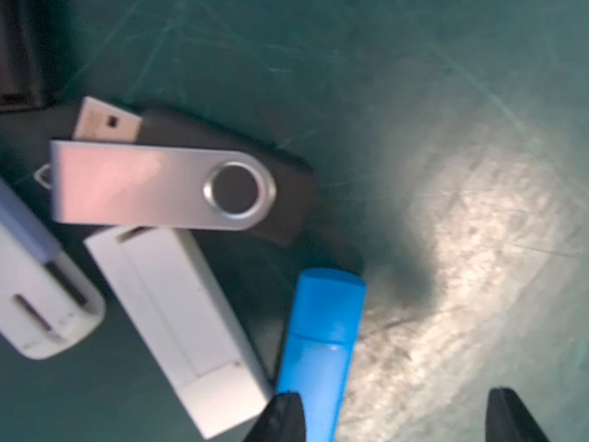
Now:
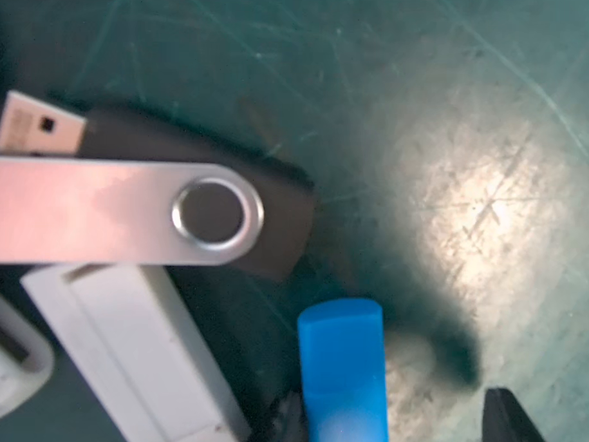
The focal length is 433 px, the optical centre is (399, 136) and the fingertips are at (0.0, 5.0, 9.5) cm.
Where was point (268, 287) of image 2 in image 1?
[274, 254]
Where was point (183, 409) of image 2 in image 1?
[209, 349]
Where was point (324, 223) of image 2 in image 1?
[322, 203]
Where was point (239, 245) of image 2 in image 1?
[255, 215]
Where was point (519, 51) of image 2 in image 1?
[479, 70]
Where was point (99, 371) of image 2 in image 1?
[142, 314]
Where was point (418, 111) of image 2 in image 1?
[398, 116]
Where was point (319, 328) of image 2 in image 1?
[314, 290]
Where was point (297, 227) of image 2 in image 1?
[301, 205]
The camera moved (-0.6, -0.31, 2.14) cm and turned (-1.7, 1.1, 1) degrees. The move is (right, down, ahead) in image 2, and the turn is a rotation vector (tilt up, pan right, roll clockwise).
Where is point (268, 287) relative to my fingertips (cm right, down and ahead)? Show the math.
In image 1: (274, 254)
Lens distortion: small
With the camera's turn undone = (274, 254) rotated by (1.7, -1.1, -1) degrees = (268, 243)
Shift in y = 243 - 287 = -44 px
Pixels from centre = 243 - 136 = 107 px
Depth = (focal length * move down - pixels from centre * move ahead) / shift = (433 * (-0.31) - 107 * 2.14) / (-44) = (-134.23 - 228.98) / (-44) = -363.21 / (-44) = 8.3 cm
Right of the camera ≈ -2.5 cm
Down from the camera ≈ 2.7 cm
Offset = (right, down, depth) - fingertips = (-2.5, 2.7, 8.3) - (0.0, 5.0, 9.5) = (-2.5, -2.3, -1.2) cm
Would closing now pinch that exact spot? no
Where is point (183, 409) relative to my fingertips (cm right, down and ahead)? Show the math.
In image 1: (209, 349)
Lens distortion: small
With the camera's turn undone = (209, 349) rotated by (1.7, -1.1, -1) degrees = (205, 338)
Shift in y = 338 - 409 = -71 px
Pixels from centre = 338 - 136 = 202 px
Depth = (focal length * move down - pixels from centre * move ahead) / shift = (433 * (-0.31) - 202 * 2.14) / (-71) = (-134.23 - 432.28) / (-71) = -566.51 / (-71) = 8.0 cm
Right of the camera ≈ -4.0 cm
Down from the camera ≈ 4.7 cm
Offset = (right, down, depth) - fingertips = (-4.0, 4.7, 8.0) - (0.0, 5.0, 9.5) = (-4.0, -0.3, -1.5) cm
Would closing now pinch that exact spot? maybe
